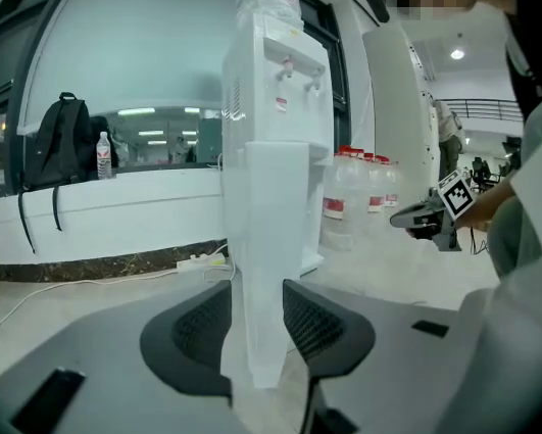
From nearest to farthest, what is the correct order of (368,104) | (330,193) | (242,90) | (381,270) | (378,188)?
(242,90)
(381,270)
(330,193)
(378,188)
(368,104)

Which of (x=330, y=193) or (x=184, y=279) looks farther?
(x=330, y=193)

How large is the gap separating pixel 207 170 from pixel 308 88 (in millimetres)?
458

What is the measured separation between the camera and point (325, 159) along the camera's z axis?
1.494ft

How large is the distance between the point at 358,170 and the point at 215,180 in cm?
63.9

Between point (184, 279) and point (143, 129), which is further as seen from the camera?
point (143, 129)

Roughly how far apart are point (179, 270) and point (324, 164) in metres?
0.648

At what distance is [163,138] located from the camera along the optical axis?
2.294 feet

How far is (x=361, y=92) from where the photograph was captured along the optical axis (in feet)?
3.632

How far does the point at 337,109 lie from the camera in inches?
49.86

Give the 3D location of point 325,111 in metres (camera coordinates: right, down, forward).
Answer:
(0.185, -0.340, 0.432)

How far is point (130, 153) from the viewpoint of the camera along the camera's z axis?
62.2 centimetres

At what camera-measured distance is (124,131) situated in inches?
22.09

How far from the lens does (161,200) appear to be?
471mm

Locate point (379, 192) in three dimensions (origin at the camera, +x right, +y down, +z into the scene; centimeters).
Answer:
(67.0, -13.8, 85.5)

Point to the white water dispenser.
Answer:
(274, 94)

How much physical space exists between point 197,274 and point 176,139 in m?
0.759

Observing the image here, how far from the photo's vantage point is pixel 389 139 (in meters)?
1.055
